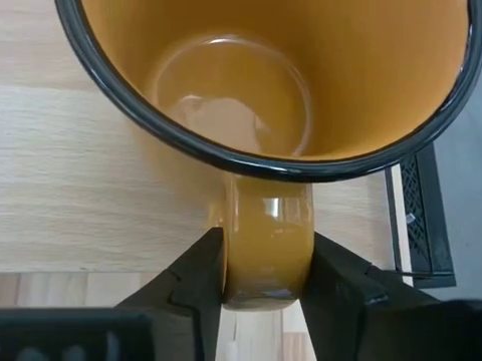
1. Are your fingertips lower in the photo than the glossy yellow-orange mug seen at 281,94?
yes
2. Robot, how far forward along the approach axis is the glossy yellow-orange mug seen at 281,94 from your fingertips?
0.05 meters
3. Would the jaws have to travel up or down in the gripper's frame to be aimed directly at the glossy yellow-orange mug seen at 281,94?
up
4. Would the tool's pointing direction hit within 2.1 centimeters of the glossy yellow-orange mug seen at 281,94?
no
